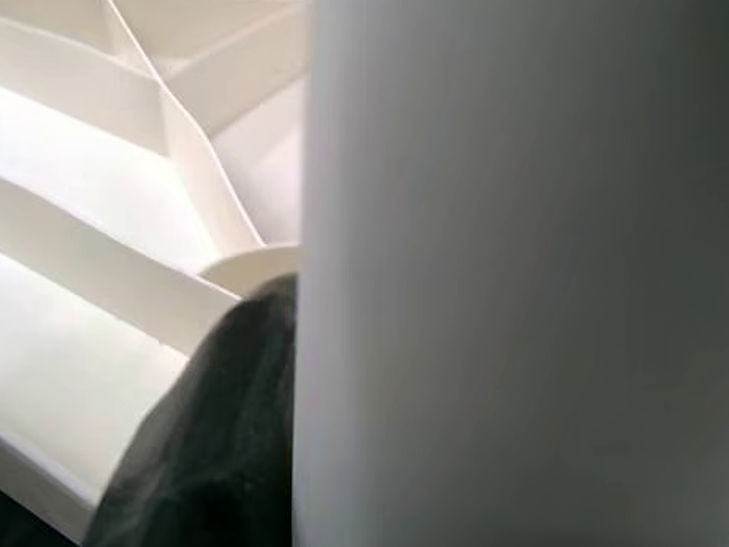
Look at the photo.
**Question:** Tell me the distance from the viewpoint to pixel 509,349. Use cm. Round it. Answer in a sentence.
**Answer:** From the lens, pixel 509,349 is about 5 centimeters away.

**Question:** Let me know the depth of pixel 503,360. Use cm. Round it. Answer in a sentence.
**Answer:** From the lens, pixel 503,360 is about 5 centimeters away.

**Question:** Tell me the distance between pixel 255,363 and pixel 441,57. Use cm. Round it. Answer in a sentence.
**Answer:** The 3D distance between pixel 255,363 and pixel 441,57 comes to 4 centimeters.

